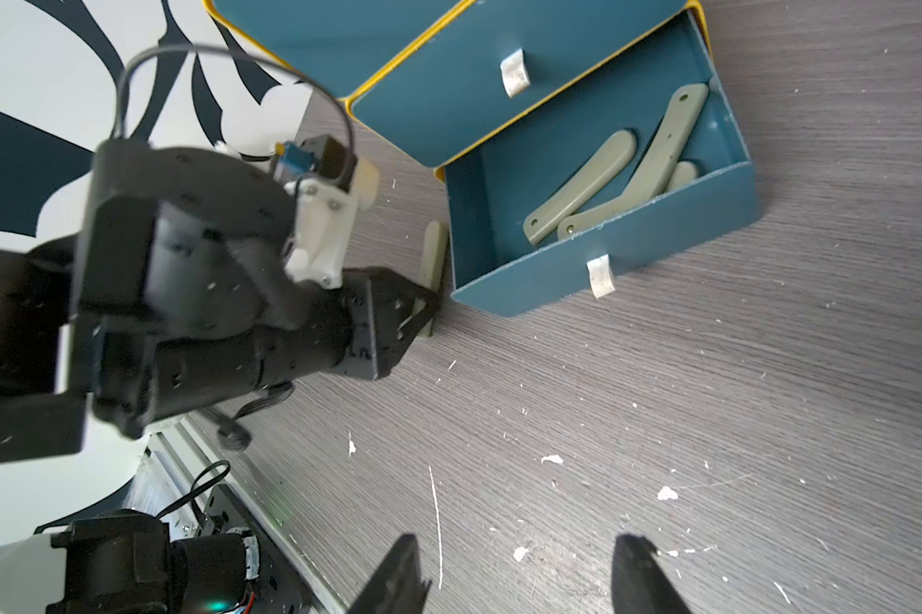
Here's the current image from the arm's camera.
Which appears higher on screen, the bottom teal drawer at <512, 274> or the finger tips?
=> the bottom teal drawer at <512, 274>
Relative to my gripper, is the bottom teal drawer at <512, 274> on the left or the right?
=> left
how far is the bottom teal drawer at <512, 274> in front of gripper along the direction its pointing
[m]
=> 0.187
